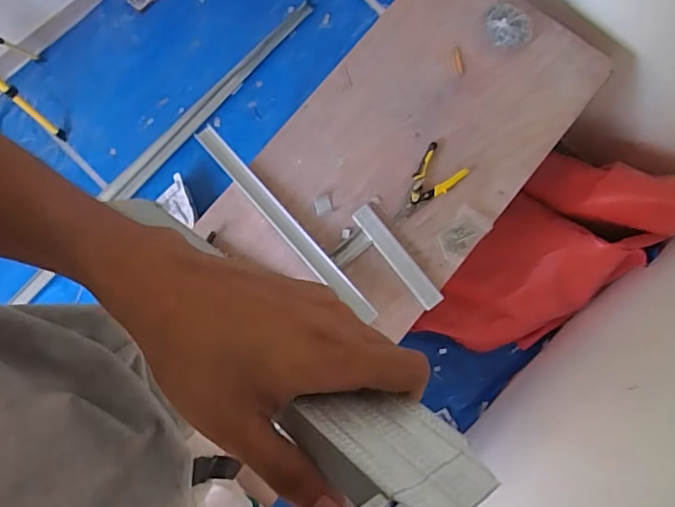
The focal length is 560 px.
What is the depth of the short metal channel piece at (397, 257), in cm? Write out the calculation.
Endpoints: (358, 208), (436, 306)
Real size ~ 32.5 cm
Apparent size = sqrt((436 - 358)**2 + (306 - 208)**2) = 125 px
Depth = focal length * real size / apparent size = 560 * 32.5 / 125 = 145.6 cm
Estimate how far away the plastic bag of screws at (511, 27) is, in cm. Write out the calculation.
Endpoints: (484, 24), (531, 24)
Real size ~ 13.1 cm
Apparent size = 531 - 484 = 47 px
Depth = focal length * real size / apparent size = 560 * 13.1 / 47 = 156.1 cm
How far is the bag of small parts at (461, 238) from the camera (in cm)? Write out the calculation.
Endpoints: (482, 214), (445, 259)
Real size ~ 15.1 cm
Apparent size = sqrt((482 - 445)**2 + (259 - 214)**2) = 58 px
Depth = focal length * real size / apparent size = 560 * 15.1 / 58 = 145.8 cm
